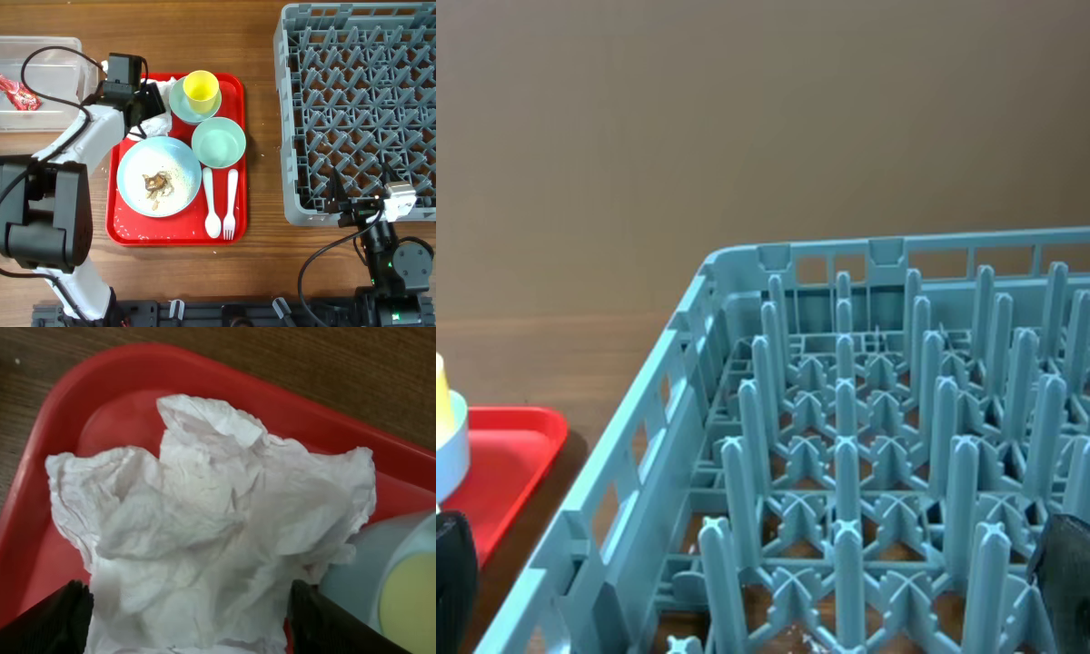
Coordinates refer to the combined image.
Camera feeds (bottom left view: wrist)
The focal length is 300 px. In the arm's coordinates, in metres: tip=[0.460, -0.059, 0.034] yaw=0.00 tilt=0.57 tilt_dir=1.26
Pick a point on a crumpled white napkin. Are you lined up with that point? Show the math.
Crumpled white napkin: at (208, 509)
Spot straight below the gripper: (180, 586)
Offset right in the image ≈ 0.011 m
Offset up in the image ≈ 0.028 m
Image right, in the arm's axes = (cos(yaw), sin(yaw)) = (cos(0.00), sin(0.00)) = (1.000, 0.000)
Image up, in the arm's axes = (-sin(yaw), cos(yaw)) = (0.000, 1.000)
Move = offset right * image right + offset up * image up = 0.011 * (1.000, 0.000) + 0.028 * (0.000, 1.000) = (0.011, 0.028) m
New position = tip + move = (0.460, -0.059) + (0.011, 0.028) = (0.471, -0.031) m
Length of the move = sqrt(0.011^2 + 0.028^2) = 0.030 m
Lined up (within 0.02 m)? 0.030 >= 0.02, so no
